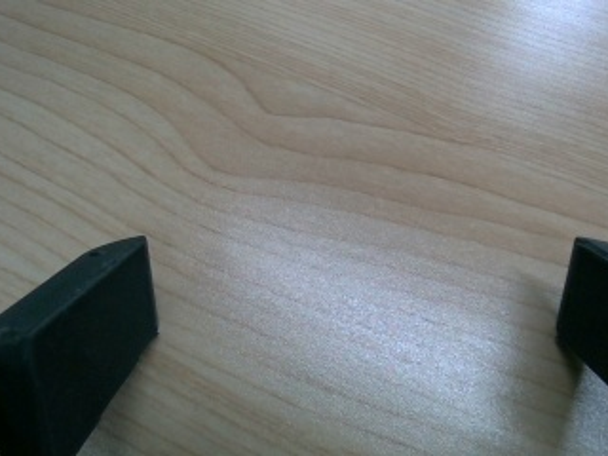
Query: Tell me the distance between the camera and pixel (x=603, y=352). I need it in mm.
Result: Approx. 74 mm.
Query: Distance from pixel (x=143, y=46) to pixel (x=139, y=392) (mm)?
Result: Approx. 112 mm.
Query: How far from the camera would you say pixel (x=466, y=253) is (mm)?
Result: Approx. 106 mm.
Query: Estimate the camera's range to pixel (x=61, y=50). I need it in mm.
Result: Approx. 143 mm.
Query: what is distance of pixel (x=557, y=322) to the camera
I need it in mm.
Result: Approx. 96 mm.
Query: How much farther from the viewer is pixel (x=143, y=46) than pixel (x=139, y=392) (mm)?
Result: Approx. 48 mm.
